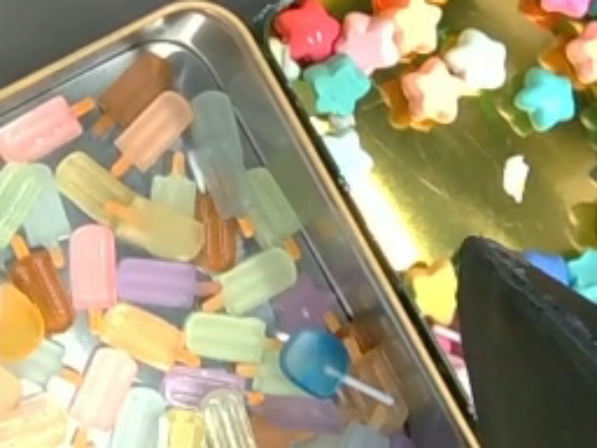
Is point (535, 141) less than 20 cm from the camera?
nope
